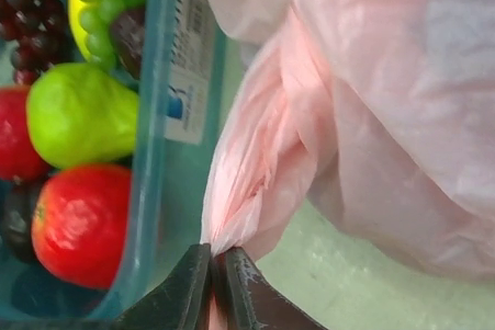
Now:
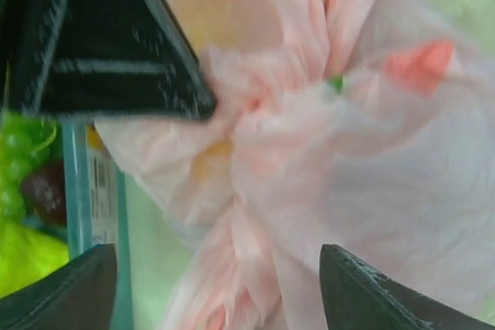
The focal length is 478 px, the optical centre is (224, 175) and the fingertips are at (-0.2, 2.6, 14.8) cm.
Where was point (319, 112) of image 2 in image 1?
out of view
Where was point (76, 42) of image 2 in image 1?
out of view
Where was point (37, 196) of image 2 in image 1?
[123, 38]
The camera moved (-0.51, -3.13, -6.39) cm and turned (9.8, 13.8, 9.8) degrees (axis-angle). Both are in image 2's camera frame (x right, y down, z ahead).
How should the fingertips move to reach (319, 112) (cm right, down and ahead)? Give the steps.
Same point in image 1: out of view, so can't triangulate
Estimated depth ~ 17.2 cm
Right of the camera = (x - centre x) * depth / focal length = (319 - 224) * 17.2 / 478 = 3.4 cm
Down from the camera = (y - centre y) * depth / focal length = (112 - 175) * 17.2 / 478 = -2.3 cm
From the fingertips = (right, down, depth) - fingertips = (3.4, -2.3, 17.2) - (-0.2, 2.6, 14.8) = (3.6, -4.9, 2.4) cm
Would the fingertips close on that exact spot? no
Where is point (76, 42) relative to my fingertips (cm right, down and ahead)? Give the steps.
Same point in image 1: out of view, so can't triangulate
Estimated depth ~ 16.2 cm
Right of the camera = (x - centre x) * depth / focal length = (76 - 224) * 16.2 / 478 = -5.0 cm
Down from the camera = (y - centre y) * depth / focal length = (42 - 175) * 16.2 / 478 = -4.5 cm
From the fingertips = (right, down, depth) - fingertips = (-5.0, -4.5, 16.2) - (-0.2, 2.6, 14.8) = (-4.8, -7.1, 1.4) cm
Would the fingertips close on that exact spot? no
